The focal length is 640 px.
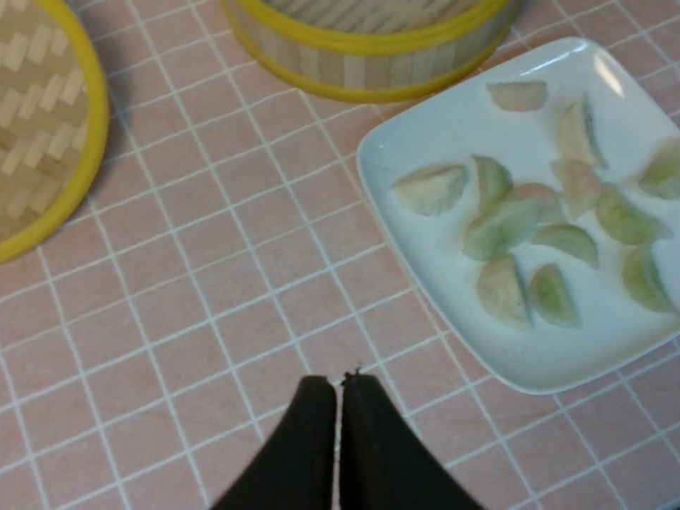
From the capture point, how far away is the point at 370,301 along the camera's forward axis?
461 mm

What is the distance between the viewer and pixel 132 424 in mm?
427

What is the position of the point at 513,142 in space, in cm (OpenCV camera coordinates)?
(13.6, -8.8, 50.5)

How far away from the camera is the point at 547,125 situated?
1.675 ft

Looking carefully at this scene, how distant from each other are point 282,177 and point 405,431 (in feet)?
1.38

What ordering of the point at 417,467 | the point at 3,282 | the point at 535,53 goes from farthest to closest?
the point at 535,53 → the point at 3,282 → the point at 417,467

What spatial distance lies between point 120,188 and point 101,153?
29 mm

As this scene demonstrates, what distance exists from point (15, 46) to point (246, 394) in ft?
1.07

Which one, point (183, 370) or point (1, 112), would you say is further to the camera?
point (1, 112)

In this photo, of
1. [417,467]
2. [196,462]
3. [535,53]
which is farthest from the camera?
[535,53]

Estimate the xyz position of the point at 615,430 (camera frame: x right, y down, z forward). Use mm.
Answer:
(181, 115, 426)

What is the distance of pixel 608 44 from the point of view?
55.0 cm

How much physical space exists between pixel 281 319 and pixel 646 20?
0.41 meters

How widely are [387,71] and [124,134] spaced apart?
21.6cm

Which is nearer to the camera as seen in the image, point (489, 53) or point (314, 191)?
point (314, 191)

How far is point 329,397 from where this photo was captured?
10.3 cm

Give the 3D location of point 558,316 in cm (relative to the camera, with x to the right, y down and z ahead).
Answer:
(15.0, 4.3, 44.5)

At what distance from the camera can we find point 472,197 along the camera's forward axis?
485 millimetres

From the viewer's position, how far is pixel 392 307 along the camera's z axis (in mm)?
459

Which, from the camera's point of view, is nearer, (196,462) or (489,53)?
(196,462)

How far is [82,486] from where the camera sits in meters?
0.41

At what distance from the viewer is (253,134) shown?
0.52 metres

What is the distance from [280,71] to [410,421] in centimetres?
29.4
